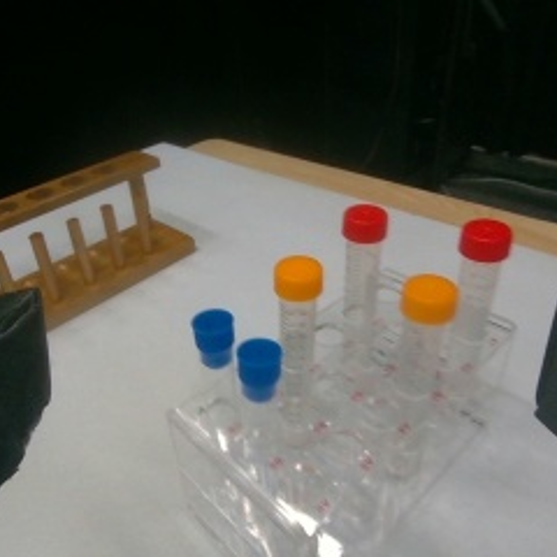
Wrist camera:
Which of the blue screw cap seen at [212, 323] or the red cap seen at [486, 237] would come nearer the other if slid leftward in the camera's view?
the red cap

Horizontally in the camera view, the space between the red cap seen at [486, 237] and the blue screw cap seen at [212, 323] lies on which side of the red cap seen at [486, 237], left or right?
left

